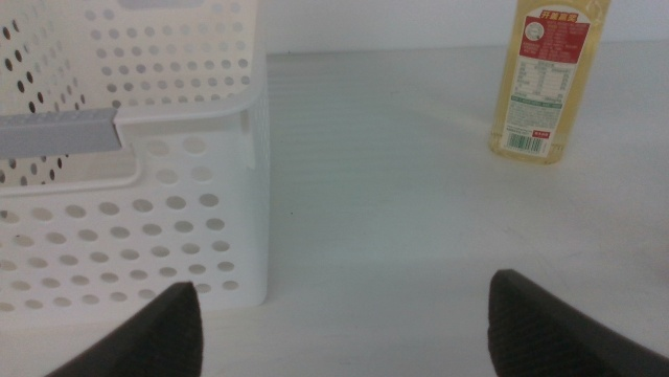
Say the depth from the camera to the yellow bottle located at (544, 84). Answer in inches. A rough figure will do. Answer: 14 in, roughly.
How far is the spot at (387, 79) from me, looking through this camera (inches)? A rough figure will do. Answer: It's about 22 in away.
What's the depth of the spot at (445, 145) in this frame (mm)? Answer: 438 mm.
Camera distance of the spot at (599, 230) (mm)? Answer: It's about 333 mm away.
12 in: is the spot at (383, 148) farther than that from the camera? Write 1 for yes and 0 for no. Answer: 1
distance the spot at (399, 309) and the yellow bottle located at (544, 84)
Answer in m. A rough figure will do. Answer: I'd say 0.20 m.
